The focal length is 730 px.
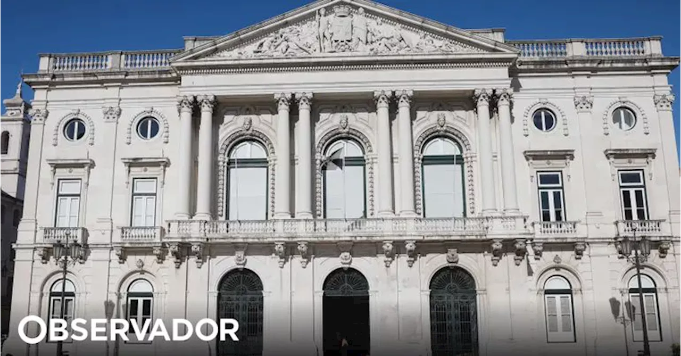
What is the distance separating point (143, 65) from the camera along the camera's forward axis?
3195 centimetres

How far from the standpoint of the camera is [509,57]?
97.6 feet

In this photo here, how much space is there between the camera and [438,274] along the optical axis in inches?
1136

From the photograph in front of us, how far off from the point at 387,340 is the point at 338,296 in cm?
260

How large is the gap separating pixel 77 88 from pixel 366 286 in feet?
49.7

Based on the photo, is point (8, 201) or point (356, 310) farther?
point (8, 201)

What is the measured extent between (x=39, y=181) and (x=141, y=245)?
18.3 feet

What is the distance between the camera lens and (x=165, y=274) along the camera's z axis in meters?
29.5

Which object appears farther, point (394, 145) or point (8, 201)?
point (8, 201)

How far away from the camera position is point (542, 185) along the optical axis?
30.0 meters

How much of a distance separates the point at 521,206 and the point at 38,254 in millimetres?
19770

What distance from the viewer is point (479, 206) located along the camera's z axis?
1173 inches

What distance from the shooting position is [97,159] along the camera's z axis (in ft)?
102

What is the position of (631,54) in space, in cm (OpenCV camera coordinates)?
(1232, -523, 3106)

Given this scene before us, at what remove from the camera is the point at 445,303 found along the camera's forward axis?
28766mm

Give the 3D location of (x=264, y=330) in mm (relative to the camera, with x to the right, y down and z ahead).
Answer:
(-2953, 5886, 28359)

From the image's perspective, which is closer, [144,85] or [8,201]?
[144,85]

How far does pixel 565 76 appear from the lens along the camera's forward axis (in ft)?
101

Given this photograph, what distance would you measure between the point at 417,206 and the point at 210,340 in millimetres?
9742

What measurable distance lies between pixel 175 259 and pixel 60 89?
953cm

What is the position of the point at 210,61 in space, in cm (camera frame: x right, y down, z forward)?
(-533, -479, 3016)
